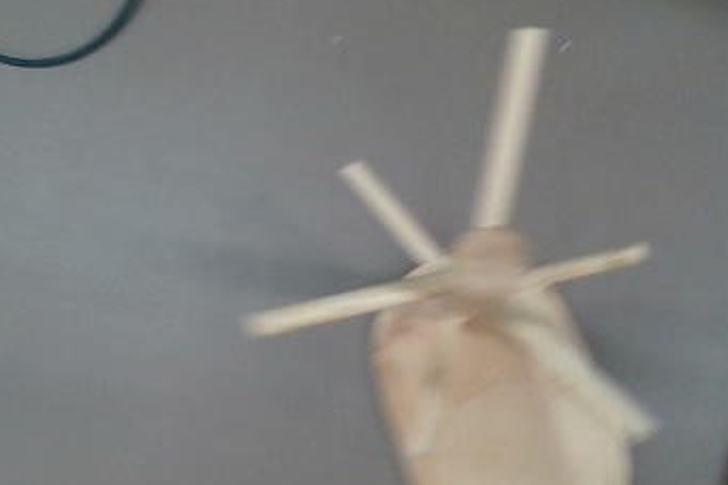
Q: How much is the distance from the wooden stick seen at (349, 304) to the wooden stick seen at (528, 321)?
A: 26.1 cm
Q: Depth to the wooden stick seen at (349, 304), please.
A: 31.9 cm
